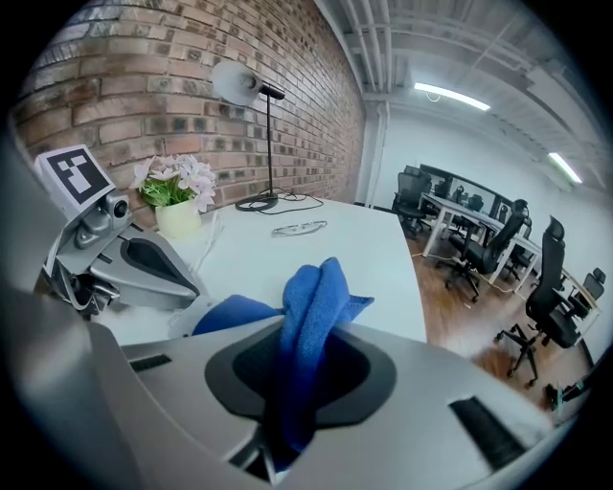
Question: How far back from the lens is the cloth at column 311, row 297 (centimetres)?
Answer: 9.5

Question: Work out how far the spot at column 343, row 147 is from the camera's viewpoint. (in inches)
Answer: 64.0

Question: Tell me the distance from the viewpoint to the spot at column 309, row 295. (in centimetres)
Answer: 9.6

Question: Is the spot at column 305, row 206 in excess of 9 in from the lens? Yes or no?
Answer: yes

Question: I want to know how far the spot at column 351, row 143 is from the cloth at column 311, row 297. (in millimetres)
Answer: 2509

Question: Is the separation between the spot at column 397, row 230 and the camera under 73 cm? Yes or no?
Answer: yes

